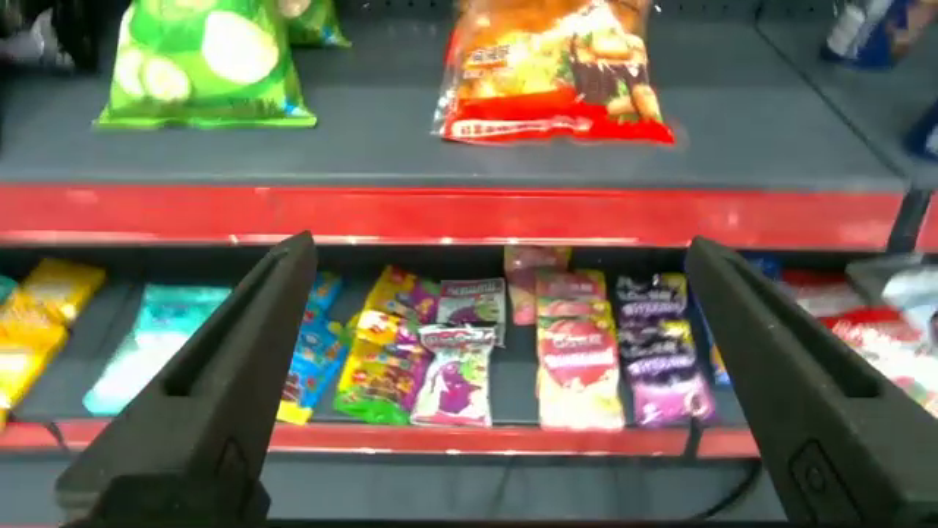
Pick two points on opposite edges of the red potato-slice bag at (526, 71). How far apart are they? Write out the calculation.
True size ≈ 15.3 cm
Endpoints: (444, 71), (648, 71)
Size in pixels = 648 − 444 = 204 px
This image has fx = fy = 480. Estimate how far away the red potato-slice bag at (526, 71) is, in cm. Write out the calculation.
Depth = focal length × true size ÷ size in pixels = 480 × 15.3 ÷ 204 = 36.0 cm
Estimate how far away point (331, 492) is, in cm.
93.2
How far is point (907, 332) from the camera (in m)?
0.708
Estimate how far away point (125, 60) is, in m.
0.349
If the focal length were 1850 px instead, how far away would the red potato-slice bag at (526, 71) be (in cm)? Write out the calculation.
Depth = focal length × true size ÷ size in pixels = 1850 × 15.3 ÷ 204 = 138.8 cm
